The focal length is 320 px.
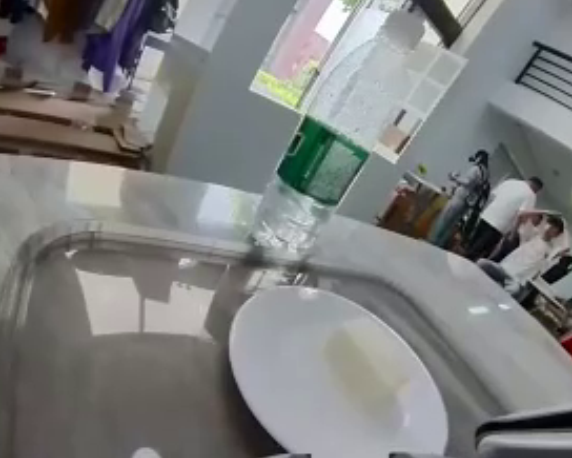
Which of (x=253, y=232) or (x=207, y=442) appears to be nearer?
(x=207, y=442)

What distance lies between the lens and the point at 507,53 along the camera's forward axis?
12.145ft

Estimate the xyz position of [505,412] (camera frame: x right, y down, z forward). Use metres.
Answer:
(0.213, 0.177, 0.228)

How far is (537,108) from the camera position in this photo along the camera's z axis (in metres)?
3.541

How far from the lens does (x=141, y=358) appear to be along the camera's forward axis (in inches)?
5.66

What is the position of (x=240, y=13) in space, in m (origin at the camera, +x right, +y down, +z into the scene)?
(-0.218, -0.923, 1.296)

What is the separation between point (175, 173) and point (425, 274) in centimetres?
139.9

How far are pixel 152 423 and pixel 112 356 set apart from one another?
3.9 centimetres

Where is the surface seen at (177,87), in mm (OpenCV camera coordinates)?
(-567, -737, 1633)

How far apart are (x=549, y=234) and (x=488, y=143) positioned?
3.001 m

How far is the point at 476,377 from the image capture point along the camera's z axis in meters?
0.265

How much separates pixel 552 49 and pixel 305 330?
5871mm

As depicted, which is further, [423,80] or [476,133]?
[476,133]

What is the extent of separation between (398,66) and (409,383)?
9.64 inches

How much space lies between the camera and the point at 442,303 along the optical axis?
0.398 meters

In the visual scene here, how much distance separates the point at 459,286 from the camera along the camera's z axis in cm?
52.3

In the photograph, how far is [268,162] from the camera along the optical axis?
5.968 feet

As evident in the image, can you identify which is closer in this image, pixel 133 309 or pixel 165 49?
pixel 133 309

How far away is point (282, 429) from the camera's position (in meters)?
0.128

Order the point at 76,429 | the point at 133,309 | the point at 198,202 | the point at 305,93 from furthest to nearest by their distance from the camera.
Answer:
1. the point at 305,93
2. the point at 198,202
3. the point at 133,309
4. the point at 76,429

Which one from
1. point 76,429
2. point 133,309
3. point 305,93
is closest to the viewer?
point 76,429

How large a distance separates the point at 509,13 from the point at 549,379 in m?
5.023

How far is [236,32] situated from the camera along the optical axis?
4.380 feet
